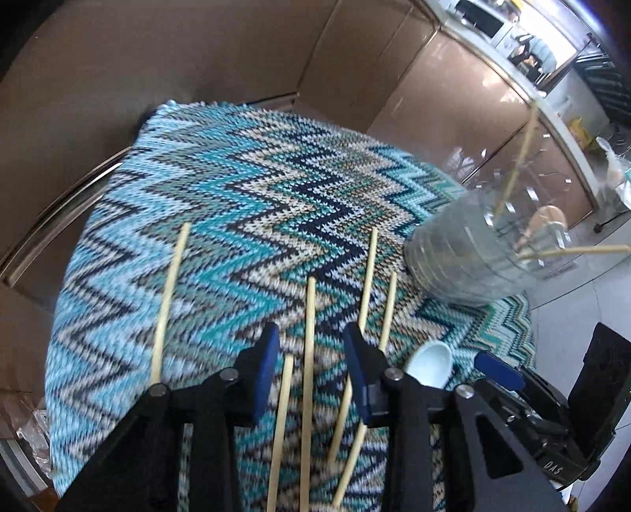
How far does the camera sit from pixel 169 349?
121mm

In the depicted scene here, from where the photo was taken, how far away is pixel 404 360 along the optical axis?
0.171m

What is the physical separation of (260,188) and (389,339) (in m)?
0.159

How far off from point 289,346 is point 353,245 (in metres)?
0.097

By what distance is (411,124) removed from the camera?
781 mm

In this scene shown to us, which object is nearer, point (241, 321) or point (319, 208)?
point (241, 321)

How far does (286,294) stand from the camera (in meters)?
0.162

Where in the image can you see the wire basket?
[465, 260]

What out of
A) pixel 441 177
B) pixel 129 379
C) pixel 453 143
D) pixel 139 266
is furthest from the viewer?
pixel 453 143

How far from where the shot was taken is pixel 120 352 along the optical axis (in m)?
0.107

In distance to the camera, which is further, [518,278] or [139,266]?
[518,278]

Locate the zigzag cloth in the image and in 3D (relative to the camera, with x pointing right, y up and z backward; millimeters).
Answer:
[221,189], at (-73, 61, -179)

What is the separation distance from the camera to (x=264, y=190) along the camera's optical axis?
19.1cm

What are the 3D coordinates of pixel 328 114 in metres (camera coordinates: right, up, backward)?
(0.042, 0.401, -0.554)

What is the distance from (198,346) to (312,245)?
0.361 ft

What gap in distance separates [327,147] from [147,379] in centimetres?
26.4

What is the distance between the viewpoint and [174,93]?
195mm

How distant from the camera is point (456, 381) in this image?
180 millimetres

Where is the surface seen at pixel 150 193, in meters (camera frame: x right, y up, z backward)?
(-0.129, 0.057, -0.155)
